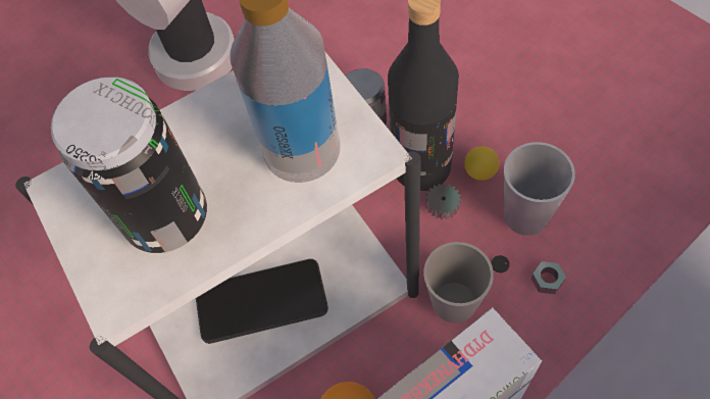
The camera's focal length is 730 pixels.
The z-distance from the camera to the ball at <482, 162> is 89.5 centimeters.
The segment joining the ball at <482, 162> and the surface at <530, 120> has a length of 12.0 centimeters.
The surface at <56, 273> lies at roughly 90.9 centimeters from the camera.
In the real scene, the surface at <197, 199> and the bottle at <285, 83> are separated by 13.0 centimeters, point to point.
